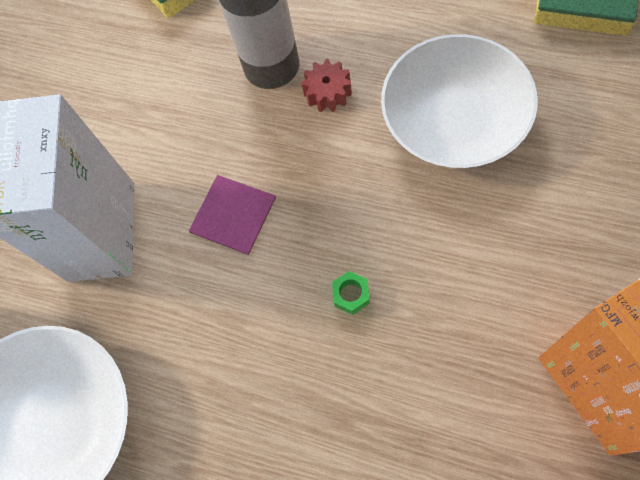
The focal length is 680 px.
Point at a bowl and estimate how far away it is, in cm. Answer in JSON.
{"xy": [459, 101], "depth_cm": 67.0}
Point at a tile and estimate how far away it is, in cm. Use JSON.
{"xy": [232, 214], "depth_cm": 65.1}
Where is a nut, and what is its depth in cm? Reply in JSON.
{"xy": [344, 282], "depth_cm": 60.8}
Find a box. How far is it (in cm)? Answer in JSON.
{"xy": [63, 192], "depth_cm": 51.1}
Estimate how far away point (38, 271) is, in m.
0.65
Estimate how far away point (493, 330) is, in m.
0.59
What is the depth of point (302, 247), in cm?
63.7
